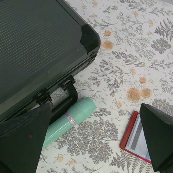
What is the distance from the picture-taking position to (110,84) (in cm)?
41.9

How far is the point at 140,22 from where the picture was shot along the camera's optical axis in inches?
19.31

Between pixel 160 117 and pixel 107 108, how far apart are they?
30.1 centimetres

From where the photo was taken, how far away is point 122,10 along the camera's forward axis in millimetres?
491

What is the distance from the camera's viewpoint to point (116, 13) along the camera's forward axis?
0.48 meters

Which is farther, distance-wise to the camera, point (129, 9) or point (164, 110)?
point (129, 9)

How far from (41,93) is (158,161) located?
0.25 metres

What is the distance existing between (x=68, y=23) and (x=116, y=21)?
0.722 ft

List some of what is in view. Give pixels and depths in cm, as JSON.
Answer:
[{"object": "dark grey hard case", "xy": [10, 53], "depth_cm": 28.2}, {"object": "mint green tube", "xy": [71, 116], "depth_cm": 34.2}]

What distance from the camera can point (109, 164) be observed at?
0.37 m

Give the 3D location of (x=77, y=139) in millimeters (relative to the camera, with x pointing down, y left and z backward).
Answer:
(126, 20, -369)

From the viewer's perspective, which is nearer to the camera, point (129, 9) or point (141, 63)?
point (141, 63)

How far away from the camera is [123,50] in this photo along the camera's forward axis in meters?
0.45

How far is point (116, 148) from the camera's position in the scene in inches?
14.91

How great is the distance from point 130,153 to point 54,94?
0.24 m

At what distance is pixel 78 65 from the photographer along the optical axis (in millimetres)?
334

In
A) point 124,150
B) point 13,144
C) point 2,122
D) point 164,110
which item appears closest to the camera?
point 13,144

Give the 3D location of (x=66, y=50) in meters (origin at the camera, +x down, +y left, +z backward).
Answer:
(-0.068, 0.038, -0.297)
